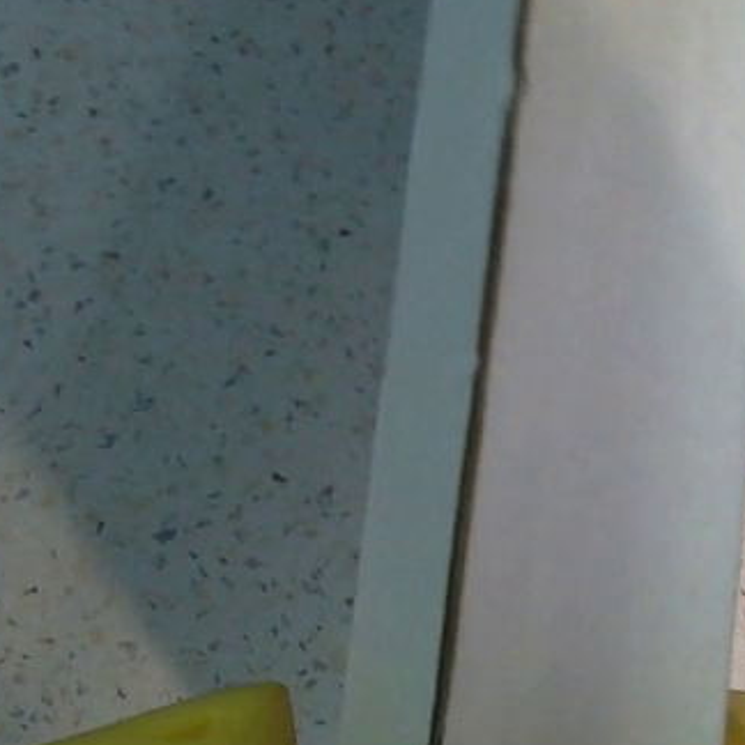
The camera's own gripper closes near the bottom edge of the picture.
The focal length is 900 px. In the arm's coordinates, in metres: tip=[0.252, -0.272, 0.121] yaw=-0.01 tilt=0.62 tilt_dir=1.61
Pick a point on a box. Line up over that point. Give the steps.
Box: at (596, 433)
Spot straight below the gripper: (494, 739)
Gap right in the image ~ 0.009 m
Gap up in the image ~ 0.028 m
Image right, in the arm's axes = (cos(yaw), sin(yaw)) = (cos(-0.01), sin(-0.01)) = (1.000, -0.010)
Image up, in the arm's axes = (-sin(yaw), cos(yaw)) = (0.010, 1.000)
Move = gap right * image right + gap up * image up = 0.009 * (1.000, -0.010) + 0.028 * (0.010, 1.000) = (0.009, 0.028) m
Goal = tip + move = (0.252, -0.272) + (0.009, 0.028) = (0.261, -0.244) m
Distance to move = sqrt(0.009**2 + 0.028**2) = 0.029 m
Lined up before moving (within 0.02 m)? 0.029 >= 0.02, so no
